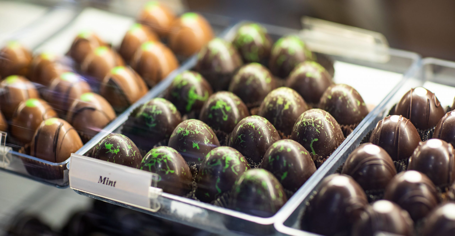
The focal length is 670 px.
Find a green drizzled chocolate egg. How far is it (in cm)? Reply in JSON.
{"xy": [219, 173], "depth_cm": 37.4}
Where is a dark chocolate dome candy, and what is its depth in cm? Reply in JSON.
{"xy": [152, 122], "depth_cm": 43.9}
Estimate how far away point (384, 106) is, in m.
0.444
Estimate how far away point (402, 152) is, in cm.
38.4
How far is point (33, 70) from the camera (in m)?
0.535
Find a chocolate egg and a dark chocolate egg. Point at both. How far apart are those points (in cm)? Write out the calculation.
Chocolate egg: at (257, 194), depth ≈ 35.2 cm
Dark chocolate egg: at (412, 194), depth ≈ 33.3 cm
Difference in the image plane ≈ 7.6 cm
Depth difference = 35.2 - 33.3 = 1.9 cm
Straight-line distance = √(difference in the image plane² + depth difference²) = √(7.6² + 1.9²) = 7.8 cm
